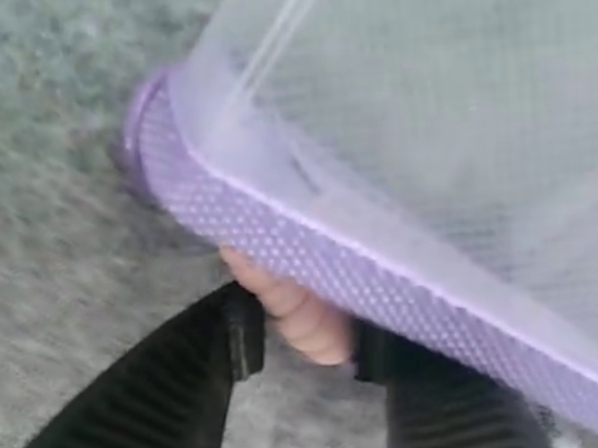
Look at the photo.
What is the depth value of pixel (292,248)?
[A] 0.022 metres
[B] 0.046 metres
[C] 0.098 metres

C

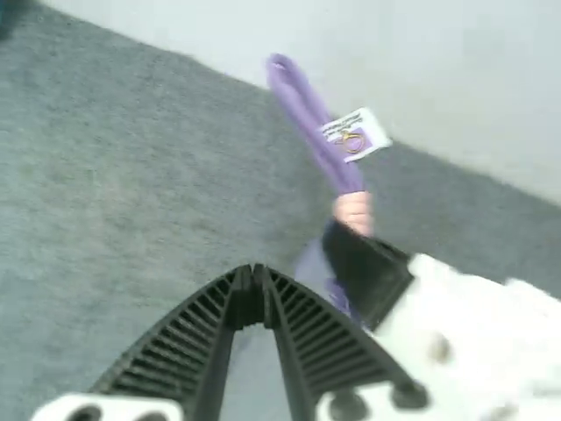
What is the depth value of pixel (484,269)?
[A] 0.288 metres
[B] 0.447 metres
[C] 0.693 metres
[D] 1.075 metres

B

